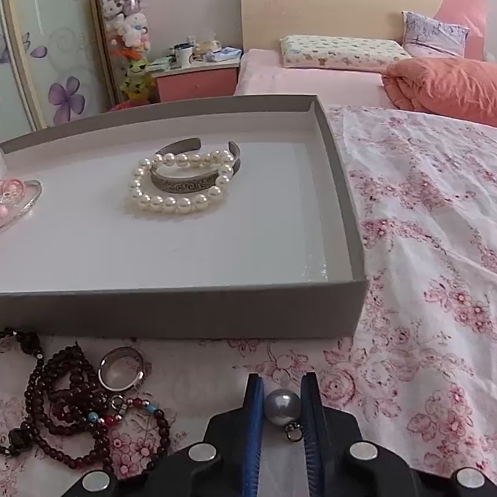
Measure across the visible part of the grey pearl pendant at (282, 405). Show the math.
Real span ≈ 1.4 cm
Edges: (282, 388), (282, 427)
Span in pixels = 427 - 388 = 39 px
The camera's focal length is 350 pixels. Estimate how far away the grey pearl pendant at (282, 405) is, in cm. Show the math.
Distance = focal length · real span / span in pixels = 350 · 1.4 / 39 = 12.6 cm
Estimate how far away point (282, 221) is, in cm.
19.0
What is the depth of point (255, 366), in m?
0.136
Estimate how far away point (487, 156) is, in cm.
26.1
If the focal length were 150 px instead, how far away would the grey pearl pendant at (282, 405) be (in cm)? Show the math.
Distance = focal length · real span / span in pixels = 150 · 1.4 / 39 = 5.4 cm
